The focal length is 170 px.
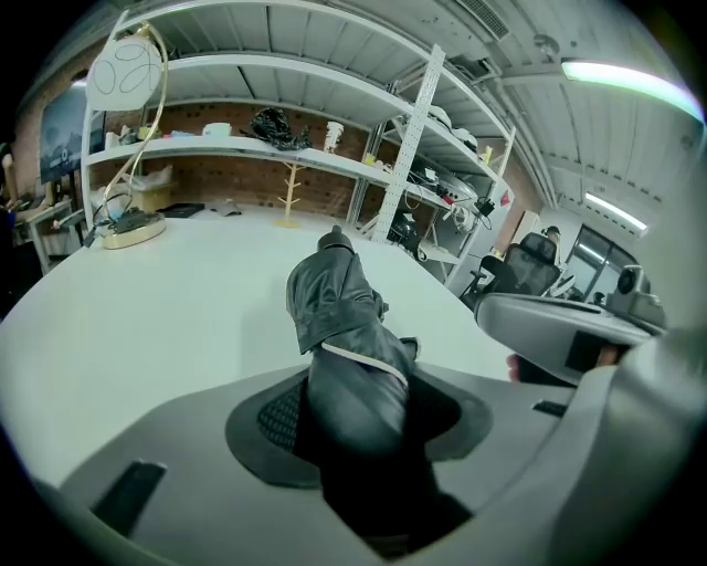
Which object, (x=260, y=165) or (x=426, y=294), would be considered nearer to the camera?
(x=426, y=294)

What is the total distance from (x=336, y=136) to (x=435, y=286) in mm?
892

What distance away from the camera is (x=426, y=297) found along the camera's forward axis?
289 millimetres

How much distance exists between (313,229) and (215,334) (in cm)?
92.8

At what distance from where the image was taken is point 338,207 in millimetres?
1436

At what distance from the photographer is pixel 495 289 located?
1245mm

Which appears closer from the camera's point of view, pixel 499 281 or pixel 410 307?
pixel 410 307

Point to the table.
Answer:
(167, 300)

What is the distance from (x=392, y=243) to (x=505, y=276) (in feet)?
3.56

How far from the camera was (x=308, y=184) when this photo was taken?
124.4 cm

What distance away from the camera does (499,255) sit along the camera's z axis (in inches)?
96.22

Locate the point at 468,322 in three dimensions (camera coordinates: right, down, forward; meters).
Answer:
(0.199, 0.073, 0.256)

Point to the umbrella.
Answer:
[337,300]

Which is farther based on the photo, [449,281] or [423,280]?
[449,281]

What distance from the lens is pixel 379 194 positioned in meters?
1.46

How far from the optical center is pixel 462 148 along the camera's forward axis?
2.713 ft

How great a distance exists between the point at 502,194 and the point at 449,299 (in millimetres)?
1742

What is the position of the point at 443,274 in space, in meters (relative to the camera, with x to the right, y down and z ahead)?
(0.922, -0.067, 1.629)

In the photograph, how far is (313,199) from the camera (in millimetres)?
1327
